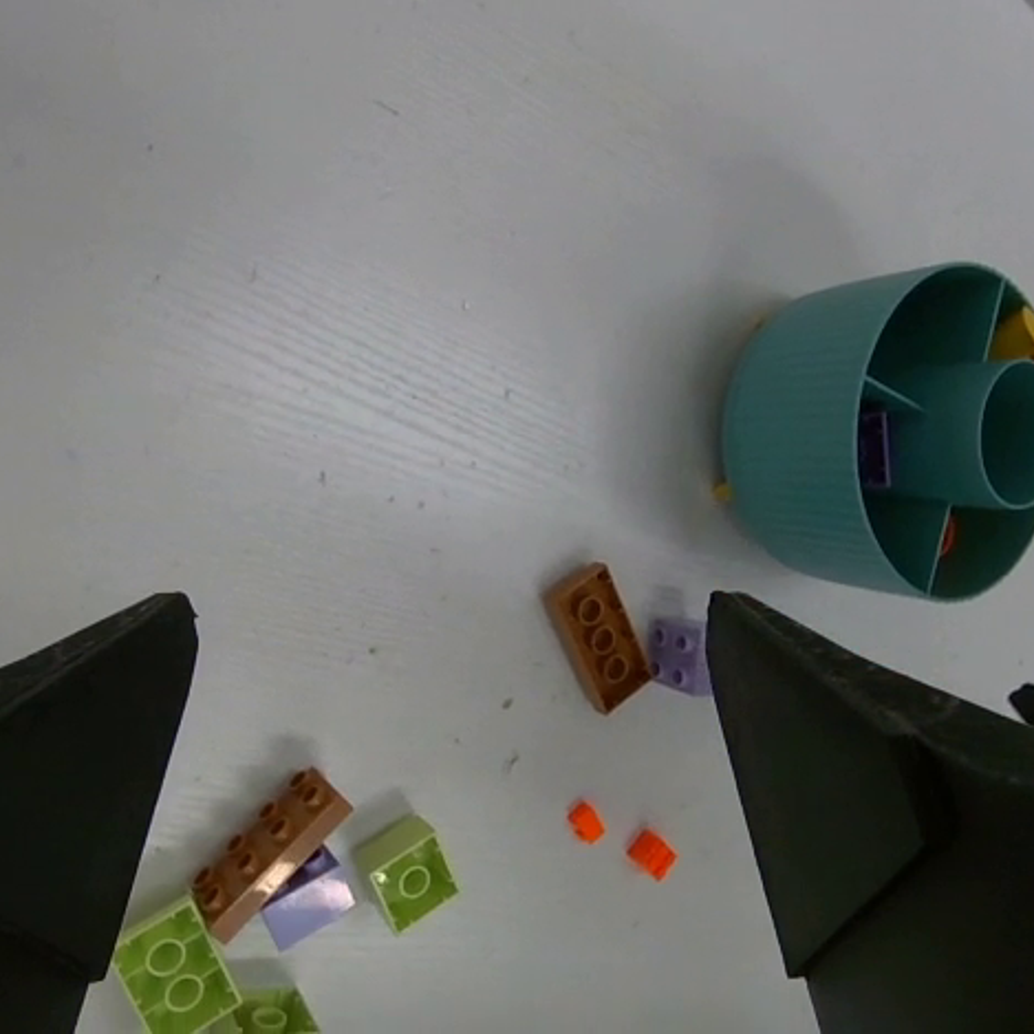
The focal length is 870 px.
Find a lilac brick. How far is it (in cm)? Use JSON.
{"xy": [311, 900], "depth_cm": 31.5}
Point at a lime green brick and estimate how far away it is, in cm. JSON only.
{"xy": [175, 977], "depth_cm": 30.5}
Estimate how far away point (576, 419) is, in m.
0.392
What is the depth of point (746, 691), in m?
0.130
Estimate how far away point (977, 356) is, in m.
0.383
